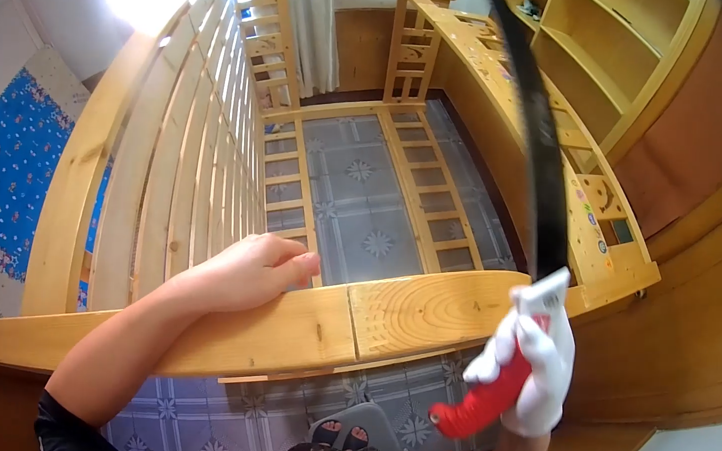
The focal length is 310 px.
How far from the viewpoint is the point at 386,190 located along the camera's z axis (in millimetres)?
2167

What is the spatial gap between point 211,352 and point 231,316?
1.48 inches

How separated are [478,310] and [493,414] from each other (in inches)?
4.01

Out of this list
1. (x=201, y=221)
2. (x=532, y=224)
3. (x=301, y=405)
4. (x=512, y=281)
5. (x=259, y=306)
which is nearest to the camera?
(x=532, y=224)

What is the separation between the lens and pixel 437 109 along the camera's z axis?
262.4 centimetres

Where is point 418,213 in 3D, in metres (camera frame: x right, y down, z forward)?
(0.384, -0.083, 2.060)

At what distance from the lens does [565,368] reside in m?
0.188

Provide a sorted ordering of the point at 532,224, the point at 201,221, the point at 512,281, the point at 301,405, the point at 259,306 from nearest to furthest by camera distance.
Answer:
the point at 532,224 < the point at 259,306 < the point at 512,281 < the point at 201,221 < the point at 301,405

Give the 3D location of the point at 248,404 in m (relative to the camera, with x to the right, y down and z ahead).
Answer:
(-0.618, 1.000, 1.435)

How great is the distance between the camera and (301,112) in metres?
2.376

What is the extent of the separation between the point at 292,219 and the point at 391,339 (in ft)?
6.059

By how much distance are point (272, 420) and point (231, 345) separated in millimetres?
1575

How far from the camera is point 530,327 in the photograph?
0.645 feet

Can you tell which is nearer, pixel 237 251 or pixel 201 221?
pixel 237 251

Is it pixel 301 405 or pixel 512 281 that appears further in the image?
pixel 301 405

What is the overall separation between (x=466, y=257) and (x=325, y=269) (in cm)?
98.1

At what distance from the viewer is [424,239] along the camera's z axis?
1953mm

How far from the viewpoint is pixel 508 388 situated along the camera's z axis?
0.212m

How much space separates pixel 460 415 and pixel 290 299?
7.40 inches

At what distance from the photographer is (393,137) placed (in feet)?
7.904

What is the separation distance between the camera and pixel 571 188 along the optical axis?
2.526ft

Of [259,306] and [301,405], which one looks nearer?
[259,306]

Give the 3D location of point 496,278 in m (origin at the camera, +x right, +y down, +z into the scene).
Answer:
(0.146, 0.053, 0.307)
